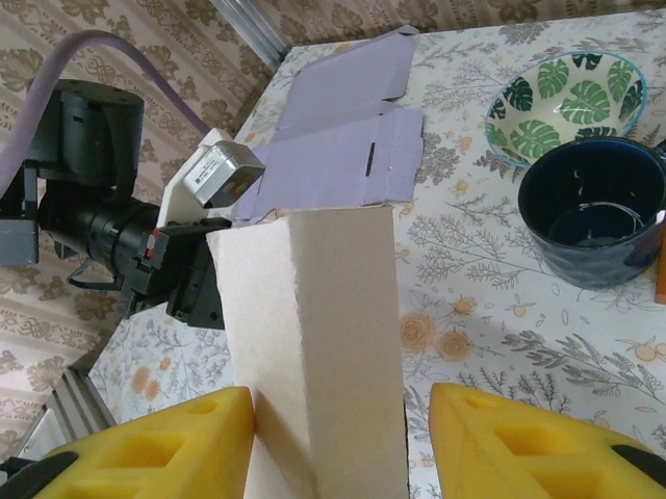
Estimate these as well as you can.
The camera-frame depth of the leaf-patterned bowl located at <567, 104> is 386 mm.
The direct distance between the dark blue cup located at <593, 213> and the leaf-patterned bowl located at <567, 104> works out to 120 mm.
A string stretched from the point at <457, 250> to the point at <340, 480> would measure 345 mm.
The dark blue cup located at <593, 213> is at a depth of 338 mm.
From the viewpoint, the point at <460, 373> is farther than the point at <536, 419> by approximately 280 mm.
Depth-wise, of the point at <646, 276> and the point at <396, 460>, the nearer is the point at <396, 460>.
